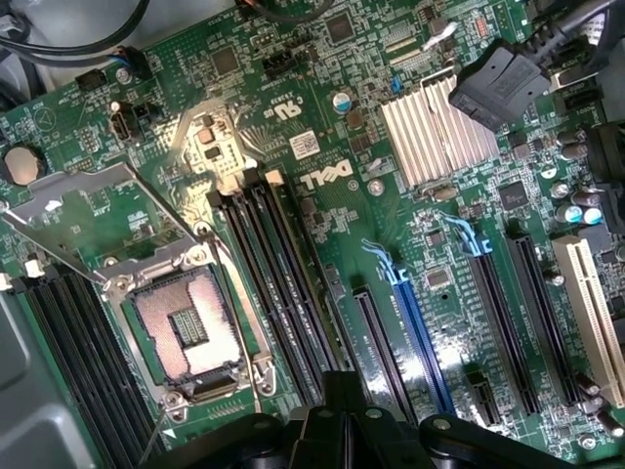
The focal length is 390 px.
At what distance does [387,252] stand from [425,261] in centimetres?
2.0

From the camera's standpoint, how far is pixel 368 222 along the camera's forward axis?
0.20m

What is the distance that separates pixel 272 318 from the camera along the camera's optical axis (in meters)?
0.21

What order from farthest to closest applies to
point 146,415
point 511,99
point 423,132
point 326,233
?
point 146,415 → point 326,233 → point 423,132 → point 511,99

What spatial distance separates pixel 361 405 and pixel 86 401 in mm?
190

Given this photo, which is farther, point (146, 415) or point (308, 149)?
point (146, 415)

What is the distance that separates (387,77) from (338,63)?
0.082ft

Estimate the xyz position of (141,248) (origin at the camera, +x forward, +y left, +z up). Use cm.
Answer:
(21.1, 9.4, -0.5)

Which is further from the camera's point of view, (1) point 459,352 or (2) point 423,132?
(1) point 459,352

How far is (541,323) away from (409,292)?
0.07 meters

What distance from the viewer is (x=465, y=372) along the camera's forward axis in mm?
205

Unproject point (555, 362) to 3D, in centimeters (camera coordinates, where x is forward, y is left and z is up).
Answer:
(19.4, -12.4, -6.3)

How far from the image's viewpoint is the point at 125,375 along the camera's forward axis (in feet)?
0.72

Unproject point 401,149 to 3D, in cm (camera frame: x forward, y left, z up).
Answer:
(18.3, -4.3, 4.2)

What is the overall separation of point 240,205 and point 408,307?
3.92 inches

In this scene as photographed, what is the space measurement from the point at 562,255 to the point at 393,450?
0.15 m

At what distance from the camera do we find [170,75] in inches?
7.72

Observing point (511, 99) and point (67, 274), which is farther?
point (67, 274)

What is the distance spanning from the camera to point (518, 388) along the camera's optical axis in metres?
0.20

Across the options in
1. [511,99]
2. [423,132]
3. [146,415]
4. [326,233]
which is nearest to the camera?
[511,99]

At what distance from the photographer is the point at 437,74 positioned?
0.18 metres

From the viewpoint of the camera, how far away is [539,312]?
19.0cm

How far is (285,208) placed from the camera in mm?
199
